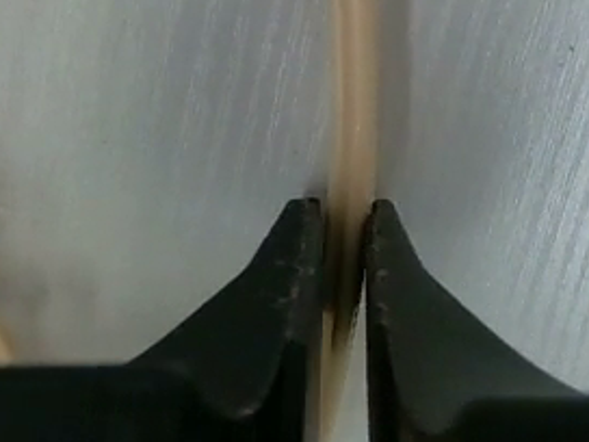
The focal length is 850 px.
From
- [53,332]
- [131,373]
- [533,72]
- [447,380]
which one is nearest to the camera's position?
[131,373]

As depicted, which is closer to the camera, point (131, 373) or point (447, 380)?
point (131, 373)

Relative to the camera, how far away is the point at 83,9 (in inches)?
5.53

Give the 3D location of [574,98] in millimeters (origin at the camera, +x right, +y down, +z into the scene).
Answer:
(48, -21, 140)

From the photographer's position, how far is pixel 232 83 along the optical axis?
0.143 metres

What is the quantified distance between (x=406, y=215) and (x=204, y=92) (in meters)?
0.041

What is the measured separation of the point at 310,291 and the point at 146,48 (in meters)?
0.057

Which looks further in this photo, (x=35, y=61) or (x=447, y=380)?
(x=35, y=61)

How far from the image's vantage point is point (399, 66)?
0.140 metres

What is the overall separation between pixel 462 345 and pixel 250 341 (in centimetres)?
2.1

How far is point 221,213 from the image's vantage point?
0.498 ft

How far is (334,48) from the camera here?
0.459 ft

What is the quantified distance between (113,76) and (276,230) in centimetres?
4.1

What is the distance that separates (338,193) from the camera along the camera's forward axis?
147mm

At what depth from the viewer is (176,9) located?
13.9cm

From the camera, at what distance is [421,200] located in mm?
149

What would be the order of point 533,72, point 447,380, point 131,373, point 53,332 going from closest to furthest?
point 131,373 → point 447,380 → point 533,72 → point 53,332

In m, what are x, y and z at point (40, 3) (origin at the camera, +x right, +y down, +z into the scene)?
(-0.043, -0.037, 0.141)

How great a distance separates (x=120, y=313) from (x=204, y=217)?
0.98 inches

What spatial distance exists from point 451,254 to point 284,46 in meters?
0.047

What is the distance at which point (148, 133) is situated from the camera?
14.8cm

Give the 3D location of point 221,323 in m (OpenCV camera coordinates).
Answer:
(-0.008, 0.011, 0.094)

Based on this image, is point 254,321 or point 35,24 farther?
point 35,24
